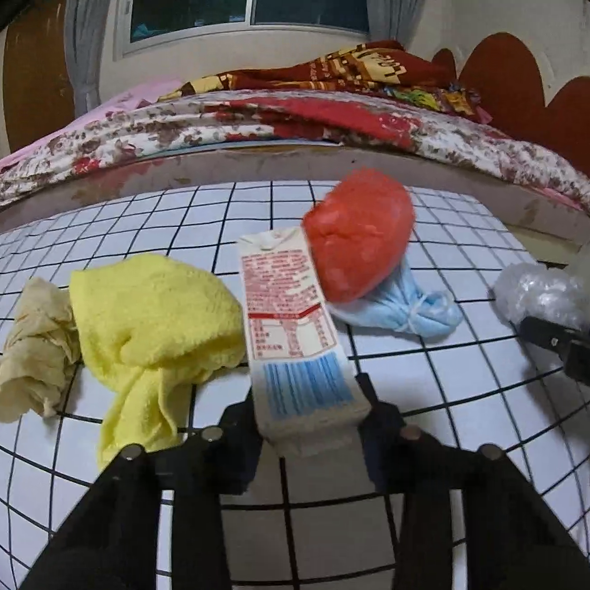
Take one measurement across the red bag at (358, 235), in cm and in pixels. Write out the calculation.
Real span ≈ 5.2 cm
Opposite edges: (324, 199), (391, 271)
Span in the image = √((391 - 324)² + (271 - 199)²) = 98 px
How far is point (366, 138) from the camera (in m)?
0.348
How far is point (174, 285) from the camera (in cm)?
11.5
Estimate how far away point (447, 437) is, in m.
0.123
